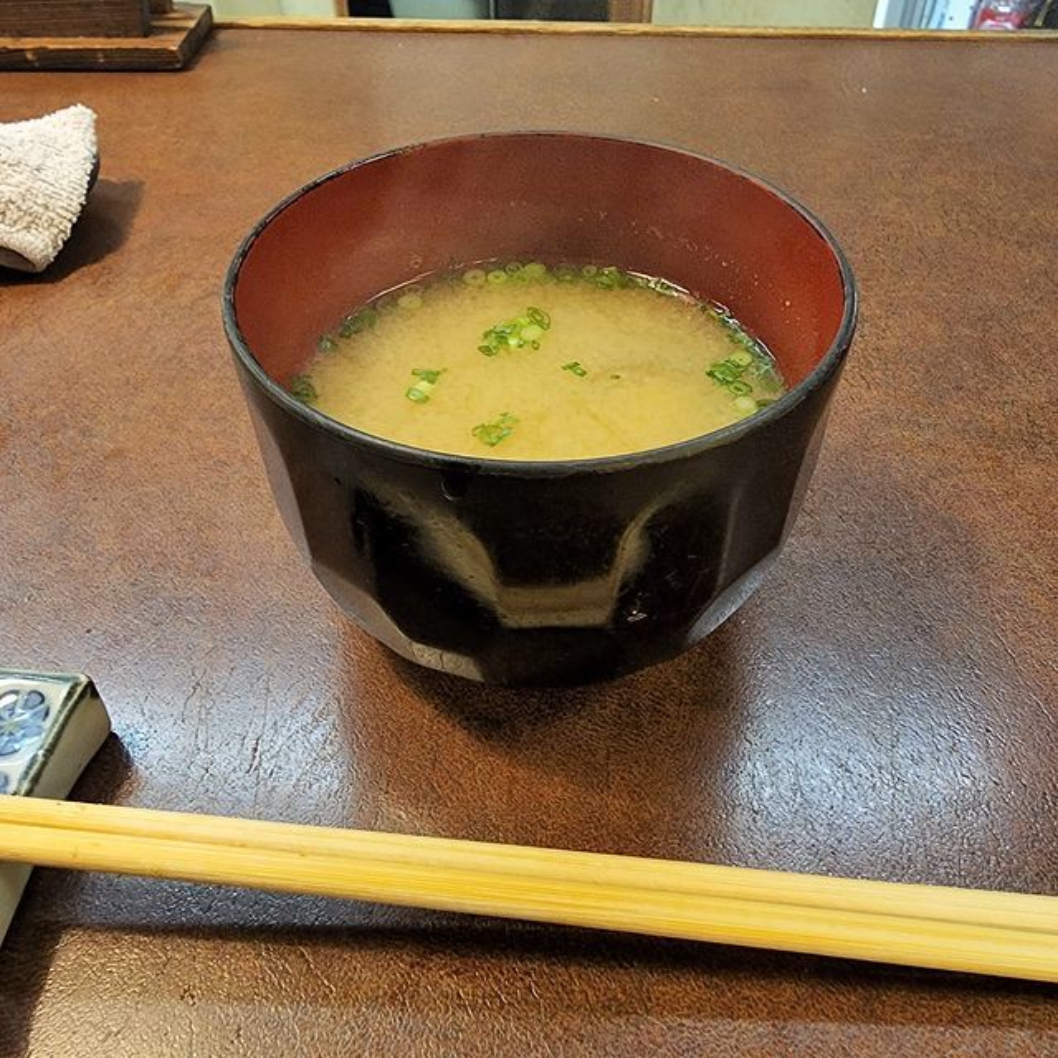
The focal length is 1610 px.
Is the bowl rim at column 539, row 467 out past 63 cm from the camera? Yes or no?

No.

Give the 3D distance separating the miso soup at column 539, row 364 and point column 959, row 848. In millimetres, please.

approx 131 mm

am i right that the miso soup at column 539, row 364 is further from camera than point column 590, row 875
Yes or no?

Yes.

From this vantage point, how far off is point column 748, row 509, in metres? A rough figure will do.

The depth is 0.28 m.

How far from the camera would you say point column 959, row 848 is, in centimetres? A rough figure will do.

The depth is 30 cm.

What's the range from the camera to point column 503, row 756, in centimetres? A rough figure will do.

Estimated at 32 cm.

